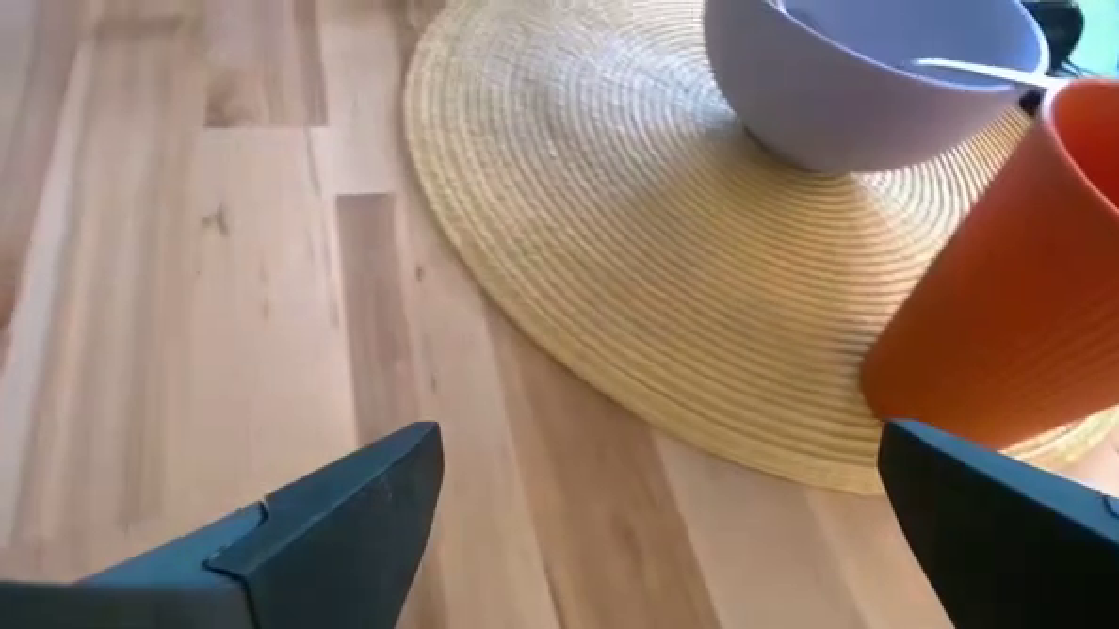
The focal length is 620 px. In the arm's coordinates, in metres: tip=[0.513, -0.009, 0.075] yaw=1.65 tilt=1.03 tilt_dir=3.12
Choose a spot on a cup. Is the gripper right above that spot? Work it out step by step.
Cup: at (1037, 283)
Going straight down, the gripper lands at: (606, 575)
Error right in the image ≈ 0.099 m
Error up in the image ≈ 0.055 m
Image right, in the arm's axes = (cos(yaw), sin(yaw)) = (cos(1.65), sin(1.65)) = (-0.079, 0.997)
Image up, in the arm's axes = (-sin(yaw), cos(yaw)) = (-0.997, -0.079)
Move = error right × image right + error up × image up = 0.099 × (-0.079, 0.997) + 0.055 × (-0.997, -0.079) = (-0.063, 0.094) m
New position = tip + move = (0.513, -0.009) + (-0.063, 0.094) = (0.450, 0.085) m
Distance to move = √((-0.063)² + 0.094²) = 0.113 m
Lined up (within 0.02 m)? 0.113 ≥ 0.02, so no
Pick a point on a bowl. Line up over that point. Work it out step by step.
Bowl: at (867, 66)
Going straight down, the gripper lands at: (606, 575)
Error right in the image ≈ 0.079 m
Error up in the image ≈ 0.156 m
Image right, in the arm's axes = (cos(yaw), sin(yaw)) = (cos(1.65), sin(1.65)) = (-0.079, 0.997)
Image up, in the arm's axes = (-sin(yaw), cos(yaw)) = (-0.997, -0.079)
Move = error right × image right + error up × image up = 0.079 × (-0.079, 0.997) + 0.156 × (-0.997, -0.079) = (-0.162, 0.066) m
New position = tip + move = (0.513, -0.009) + (-0.162, 0.066) = (0.351, 0.057) m
Distance to move = √((-0.162)² + 0.066²) = 0.175 m
Lined up already (within 0.02 m)? 0.175 ≥ 0.02, so no
